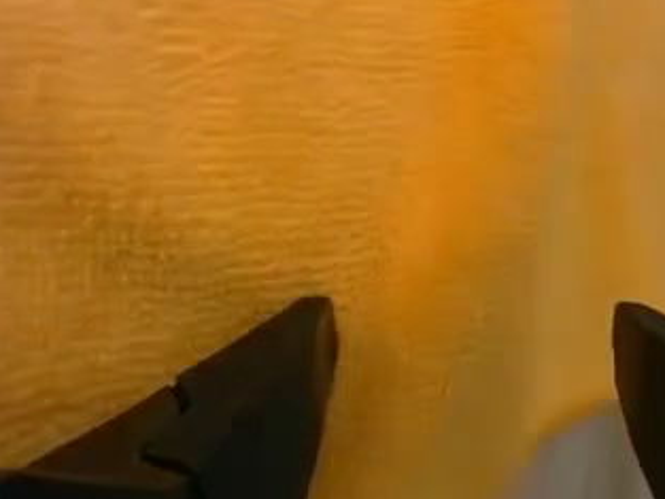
please estimate depth for the point at (315, 168)
Round it.
11 centimeters
Roughly how far is the point at (315, 168) from the point at (122, 92) in the actual scene? Round it.
3 centimeters
Distance between the point at (351, 45) and the point at (15, 404) please
Round it.
7 centimeters
Length of the straight line joining the point at (292, 468) and the point at (139, 453)? Round it.
3 centimeters
